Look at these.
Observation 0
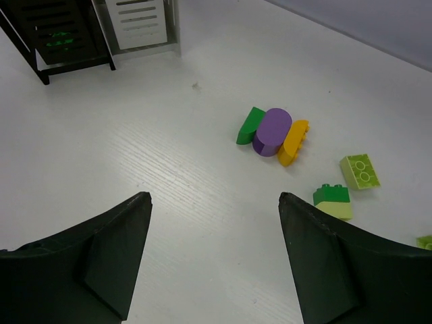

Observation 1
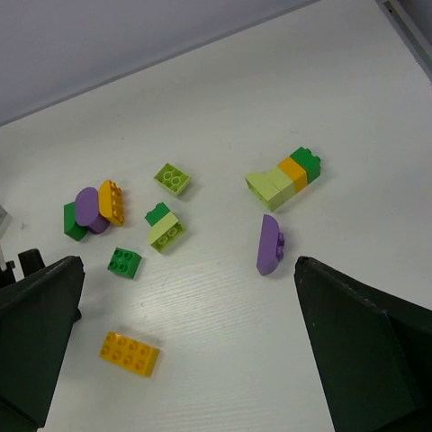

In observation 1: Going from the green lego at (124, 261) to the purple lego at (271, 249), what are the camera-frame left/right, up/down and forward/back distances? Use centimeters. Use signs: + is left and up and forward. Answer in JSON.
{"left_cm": -17.0, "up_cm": 2.2, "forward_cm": -7.1}
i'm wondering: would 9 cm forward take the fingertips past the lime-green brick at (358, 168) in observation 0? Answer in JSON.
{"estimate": false}
